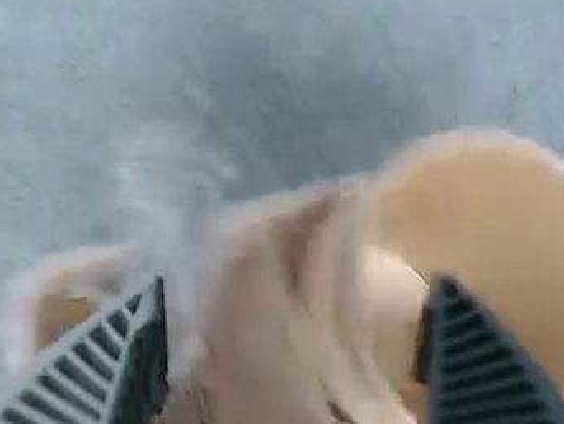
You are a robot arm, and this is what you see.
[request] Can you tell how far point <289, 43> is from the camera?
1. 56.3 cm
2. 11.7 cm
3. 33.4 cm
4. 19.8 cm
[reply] 3.
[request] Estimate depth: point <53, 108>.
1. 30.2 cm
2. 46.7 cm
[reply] 1.
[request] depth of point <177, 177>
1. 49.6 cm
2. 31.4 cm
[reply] 2.
